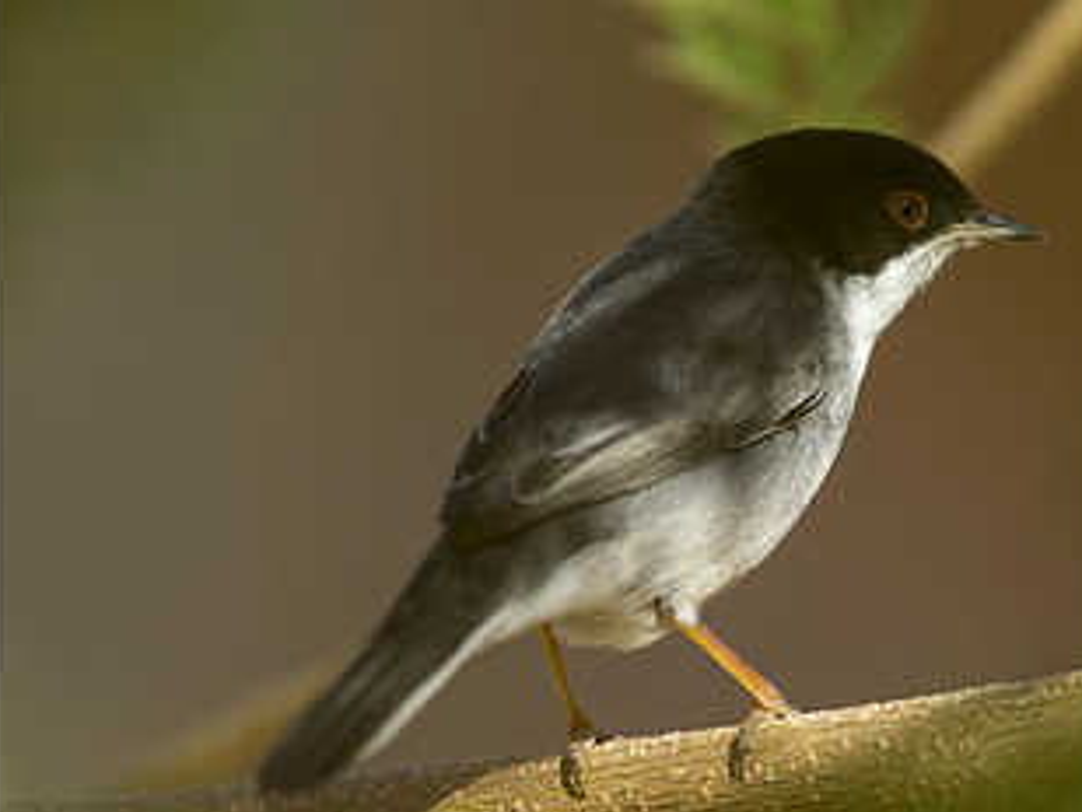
(1) need distance the branch near x=660, y=789 to the small bird near x=660, y=432
Solution: Around 0.056 meters
(2) Depth reading at the branch near x=660, y=789?
Solution: Around 0.384 meters
(3) i need the depth for the spot at x=271, y=365
Solution: Around 0.418 meters
(4) How far away from the viewer does the small bird near x=660, y=432 sit?
Solution: Around 0.411 meters
(5) Calculate the distance from the spot at x=103, y=656 to the spot at x=271, y=365.
Solution: Around 0.049 meters
(6) Camera-to-spot at x=15, y=267 range?
Solution: Around 0.416 meters
